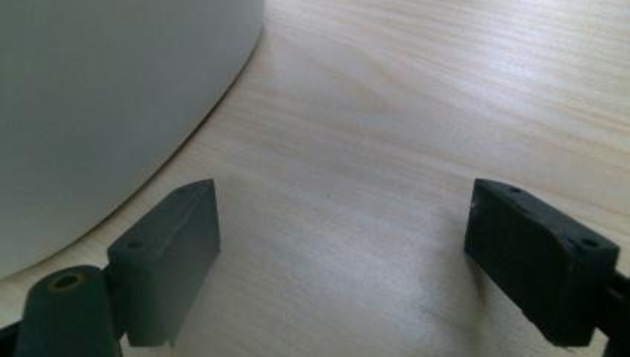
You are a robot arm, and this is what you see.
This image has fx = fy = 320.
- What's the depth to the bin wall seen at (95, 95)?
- Roughly 8.7 cm
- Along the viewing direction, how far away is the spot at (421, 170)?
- Roughly 11.8 cm
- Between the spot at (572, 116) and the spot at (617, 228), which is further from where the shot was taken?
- The spot at (572, 116)
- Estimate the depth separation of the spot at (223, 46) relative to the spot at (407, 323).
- Roughly 2.7 cm
